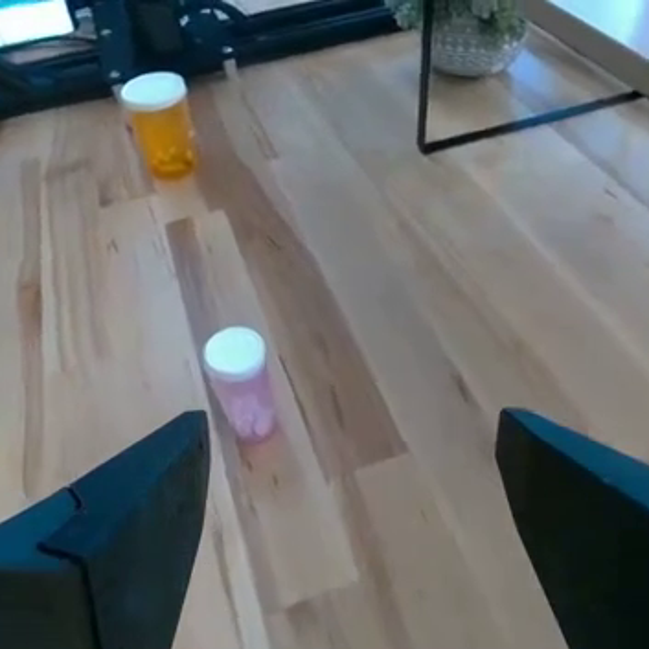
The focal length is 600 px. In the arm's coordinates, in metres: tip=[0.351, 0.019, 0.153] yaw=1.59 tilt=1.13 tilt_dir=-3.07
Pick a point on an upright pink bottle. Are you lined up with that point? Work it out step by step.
Upright pink bottle: pixel (236, 375)
Going straight down, the gripper lands: below the picture
Gap right in the picture ≈ -0.051 m
Gap up in the picture ≈ 0.103 m
Picture right, in the arm's axes = (cos(yaw), sin(yaw)) = (cos(1.59), sin(1.59)) = (-0.019, 1.000)
Picture up, in the arm's axes = (-sin(yaw), cos(yaw)) = (-1.000, -0.019)
Move = gap right * picture right + gap up * picture up = -0.051 * (-0.019, 1.000) + 0.103 * (-1.000, -0.019) = (-0.102, -0.053) m
Target = tip + move = (0.351, 0.019) + (-0.102, -0.053) = (0.249, -0.034) m
Distance to move = sqrt((-0.102)^2 + (-0.053)^2) = 0.115 m
Lined up (within 0.02 m)? 0.115 >= 0.02, so no
